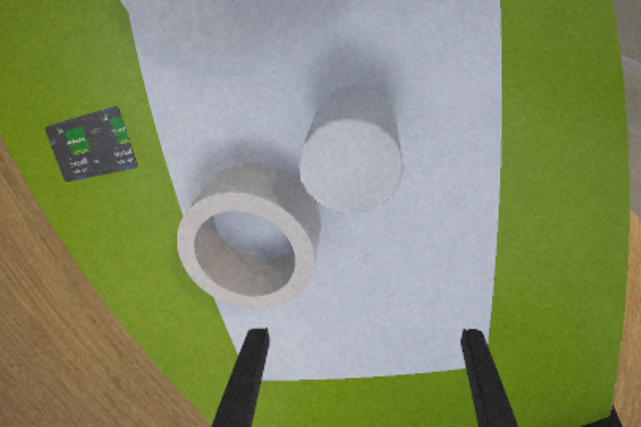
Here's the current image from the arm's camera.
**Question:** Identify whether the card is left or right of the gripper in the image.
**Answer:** Left.

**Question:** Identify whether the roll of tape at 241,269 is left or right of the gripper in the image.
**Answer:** Left.

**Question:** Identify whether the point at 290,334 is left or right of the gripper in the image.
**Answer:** Left.

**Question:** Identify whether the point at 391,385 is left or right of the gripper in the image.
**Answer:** Right.

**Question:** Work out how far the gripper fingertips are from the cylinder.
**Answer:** Around 0.11 meters.

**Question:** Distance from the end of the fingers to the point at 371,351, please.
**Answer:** Around 0.29 meters.

